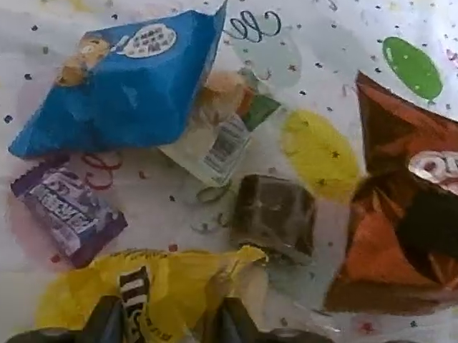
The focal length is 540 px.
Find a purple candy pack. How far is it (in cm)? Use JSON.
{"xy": [70, 210], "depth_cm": 19.2}
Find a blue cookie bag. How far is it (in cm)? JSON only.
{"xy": [120, 84], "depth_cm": 18.1}
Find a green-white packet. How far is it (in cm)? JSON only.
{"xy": [221, 134], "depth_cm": 20.1}
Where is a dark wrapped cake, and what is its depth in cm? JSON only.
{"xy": [273, 214], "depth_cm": 19.9}
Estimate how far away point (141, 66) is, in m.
0.179
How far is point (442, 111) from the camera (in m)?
0.303
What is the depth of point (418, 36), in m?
0.339
